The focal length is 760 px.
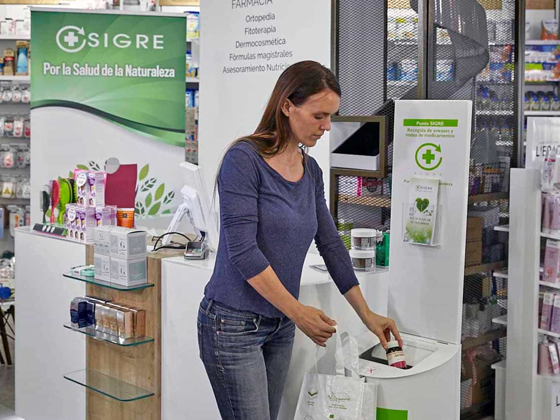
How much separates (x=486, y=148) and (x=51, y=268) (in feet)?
7.81

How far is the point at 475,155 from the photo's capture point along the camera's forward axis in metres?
4.03

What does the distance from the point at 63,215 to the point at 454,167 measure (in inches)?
83.7

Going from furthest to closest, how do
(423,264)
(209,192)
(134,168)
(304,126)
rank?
(209,192), (134,168), (423,264), (304,126)

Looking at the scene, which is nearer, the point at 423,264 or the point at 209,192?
the point at 423,264

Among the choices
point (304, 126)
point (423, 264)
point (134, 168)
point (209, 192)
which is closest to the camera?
point (304, 126)

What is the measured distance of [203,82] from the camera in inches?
188

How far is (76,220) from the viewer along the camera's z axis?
3.74 meters

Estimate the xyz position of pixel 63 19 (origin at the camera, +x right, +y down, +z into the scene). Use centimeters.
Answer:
(-137, -120, 481)

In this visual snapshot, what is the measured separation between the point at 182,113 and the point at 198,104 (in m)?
0.82

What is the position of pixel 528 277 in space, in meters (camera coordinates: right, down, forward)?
(1.33, 0.36, 4.04)

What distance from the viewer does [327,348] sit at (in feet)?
9.12

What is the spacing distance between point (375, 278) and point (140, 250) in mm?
1001

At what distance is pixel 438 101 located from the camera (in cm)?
280

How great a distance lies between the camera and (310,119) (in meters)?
2.12

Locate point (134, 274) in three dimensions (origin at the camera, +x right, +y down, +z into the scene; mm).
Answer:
(-617, 275, 3219)

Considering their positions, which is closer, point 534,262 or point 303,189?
point 303,189

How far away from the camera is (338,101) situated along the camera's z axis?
216 cm

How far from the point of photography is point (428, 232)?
9.32 feet

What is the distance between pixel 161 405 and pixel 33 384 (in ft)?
3.77

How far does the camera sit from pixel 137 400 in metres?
3.39

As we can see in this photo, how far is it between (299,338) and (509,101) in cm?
213
